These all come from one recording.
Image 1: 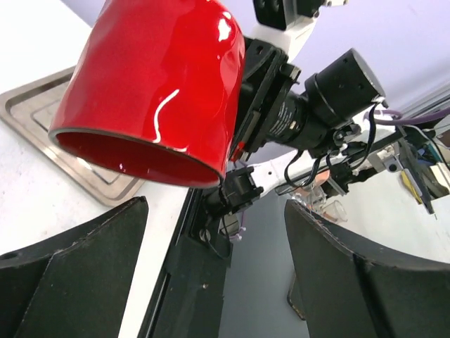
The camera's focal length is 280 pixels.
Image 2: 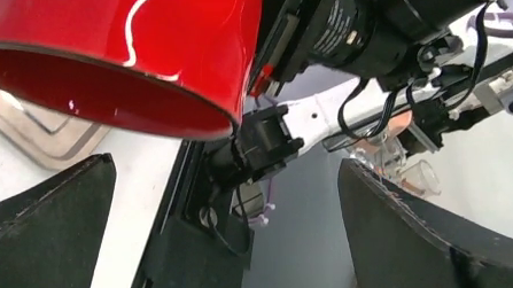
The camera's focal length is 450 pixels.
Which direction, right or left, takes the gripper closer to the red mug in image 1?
left
